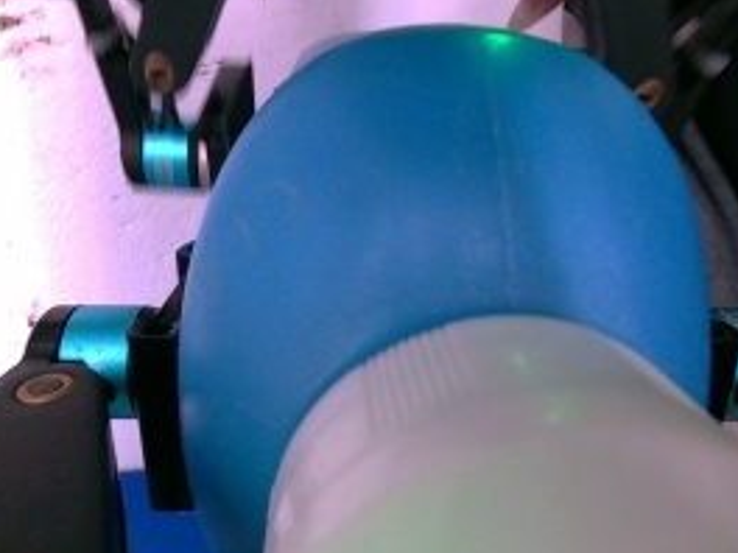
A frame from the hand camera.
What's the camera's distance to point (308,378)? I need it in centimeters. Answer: ~7.6 cm.
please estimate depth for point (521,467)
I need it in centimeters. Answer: ~5.4 cm.
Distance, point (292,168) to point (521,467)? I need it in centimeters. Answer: ~4.7 cm.
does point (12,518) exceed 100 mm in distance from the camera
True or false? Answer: False.
